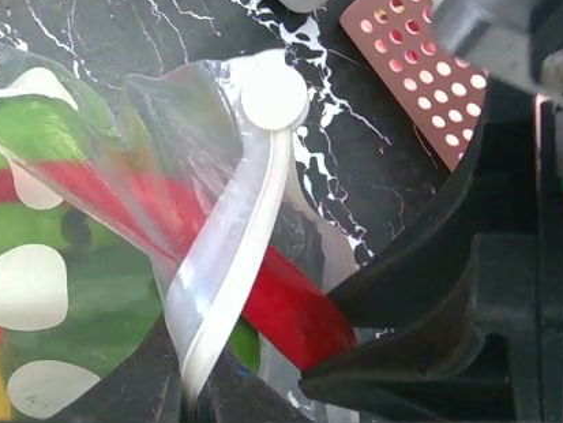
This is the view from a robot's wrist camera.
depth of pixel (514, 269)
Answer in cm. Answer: About 12.2 cm.
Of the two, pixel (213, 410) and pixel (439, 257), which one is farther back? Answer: That's pixel (439, 257).
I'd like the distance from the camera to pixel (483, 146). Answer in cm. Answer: The depth is 15.4 cm.
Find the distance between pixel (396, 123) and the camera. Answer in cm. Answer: Roughly 40.2 cm.
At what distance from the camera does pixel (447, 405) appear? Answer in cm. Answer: Looks like 16.5 cm.
